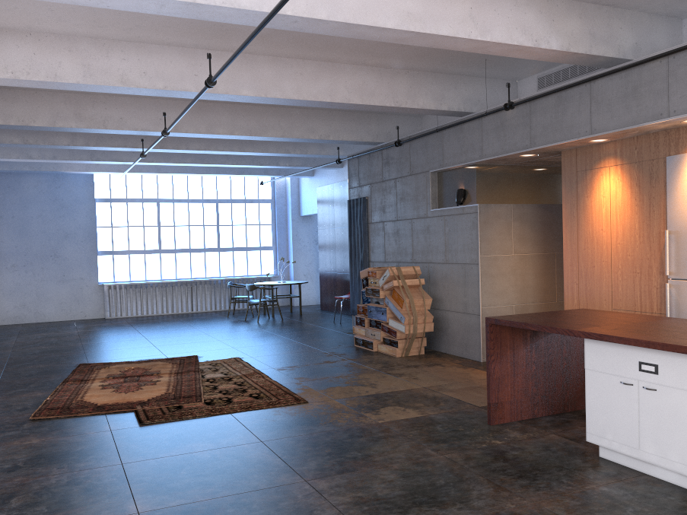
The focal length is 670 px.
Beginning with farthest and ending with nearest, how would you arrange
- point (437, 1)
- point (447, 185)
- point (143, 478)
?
1. point (447, 185)
2. point (437, 1)
3. point (143, 478)

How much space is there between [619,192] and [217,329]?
8.93 metres

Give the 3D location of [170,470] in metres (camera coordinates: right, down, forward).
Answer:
(-1.28, 1.58, 5.07)

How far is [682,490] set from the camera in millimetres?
4161

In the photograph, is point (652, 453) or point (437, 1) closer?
point (652, 453)

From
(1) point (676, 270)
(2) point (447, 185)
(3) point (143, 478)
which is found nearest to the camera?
(3) point (143, 478)

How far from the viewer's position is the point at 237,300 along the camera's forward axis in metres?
16.9

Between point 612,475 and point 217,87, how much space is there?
602 centimetres

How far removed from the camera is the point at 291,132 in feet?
37.5

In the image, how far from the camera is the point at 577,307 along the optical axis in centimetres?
795

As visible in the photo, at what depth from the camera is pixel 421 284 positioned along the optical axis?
9.83 meters

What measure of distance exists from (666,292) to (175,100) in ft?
25.1

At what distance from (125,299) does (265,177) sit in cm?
495

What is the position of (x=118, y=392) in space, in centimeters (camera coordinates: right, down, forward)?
(-258, 155, 789)

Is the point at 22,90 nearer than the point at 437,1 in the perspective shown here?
No

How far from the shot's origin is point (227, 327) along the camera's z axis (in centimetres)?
1424

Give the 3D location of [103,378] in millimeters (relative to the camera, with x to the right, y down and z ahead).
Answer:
(-3047, 1541, 8756)

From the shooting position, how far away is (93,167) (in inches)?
618

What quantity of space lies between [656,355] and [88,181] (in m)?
15.5

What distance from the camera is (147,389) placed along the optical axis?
26.0 feet

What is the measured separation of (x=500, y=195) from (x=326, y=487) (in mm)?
5866

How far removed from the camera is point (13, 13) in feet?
22.2
